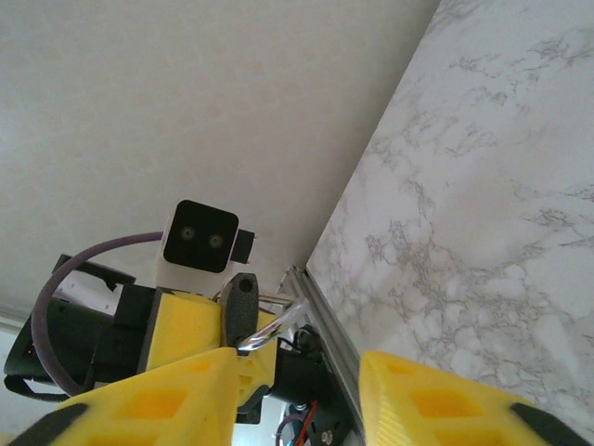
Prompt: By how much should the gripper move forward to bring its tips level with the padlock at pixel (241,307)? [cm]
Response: 4.4 centimetres

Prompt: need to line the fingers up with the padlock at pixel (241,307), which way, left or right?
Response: left

